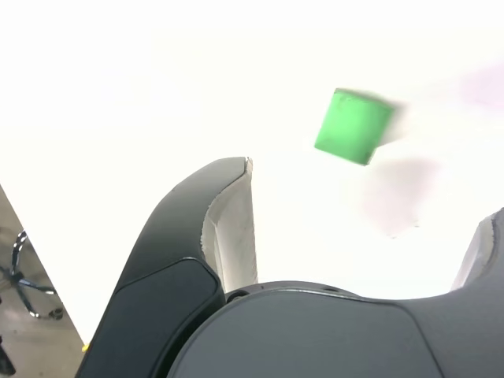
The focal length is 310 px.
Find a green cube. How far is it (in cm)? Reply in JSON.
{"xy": [356, 121], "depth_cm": 20.1}
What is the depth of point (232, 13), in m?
0.228
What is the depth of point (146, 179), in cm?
30.9
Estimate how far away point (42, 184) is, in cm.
35.4
